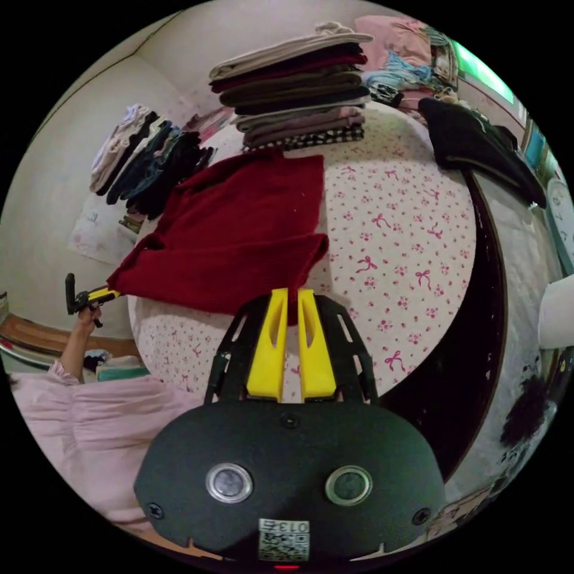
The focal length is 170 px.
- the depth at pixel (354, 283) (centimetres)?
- About 23.9cm
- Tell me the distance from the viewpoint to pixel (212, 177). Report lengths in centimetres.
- About 41.1cm
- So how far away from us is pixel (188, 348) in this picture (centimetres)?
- About 33.4cm
